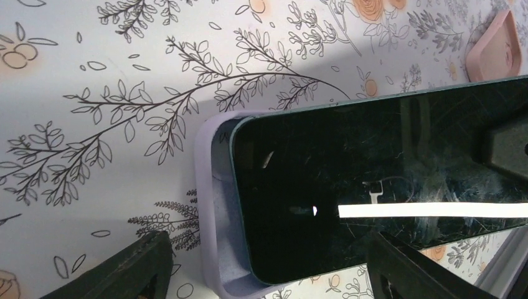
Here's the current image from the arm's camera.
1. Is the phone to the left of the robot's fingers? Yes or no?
No
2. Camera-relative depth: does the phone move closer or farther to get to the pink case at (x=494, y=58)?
Farther
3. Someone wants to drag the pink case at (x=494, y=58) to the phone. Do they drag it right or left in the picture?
Left
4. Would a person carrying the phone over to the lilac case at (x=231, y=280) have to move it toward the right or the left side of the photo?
Left
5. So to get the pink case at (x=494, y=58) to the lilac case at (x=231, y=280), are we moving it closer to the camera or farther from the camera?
Closer
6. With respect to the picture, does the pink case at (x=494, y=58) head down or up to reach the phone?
Down
